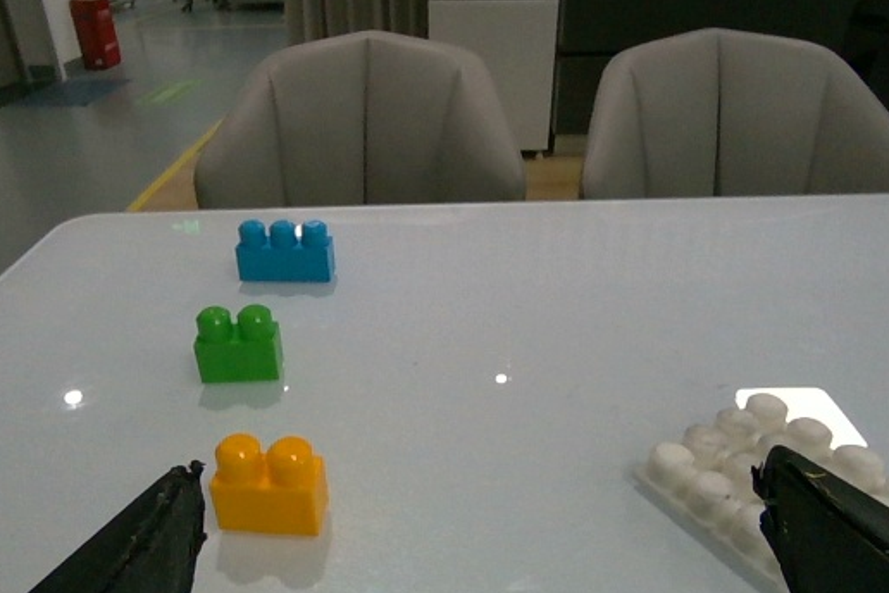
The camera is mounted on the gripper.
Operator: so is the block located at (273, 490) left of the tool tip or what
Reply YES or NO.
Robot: YES
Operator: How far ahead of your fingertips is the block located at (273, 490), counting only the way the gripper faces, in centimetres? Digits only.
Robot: 21
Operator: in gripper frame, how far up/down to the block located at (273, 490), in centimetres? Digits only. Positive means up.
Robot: -22
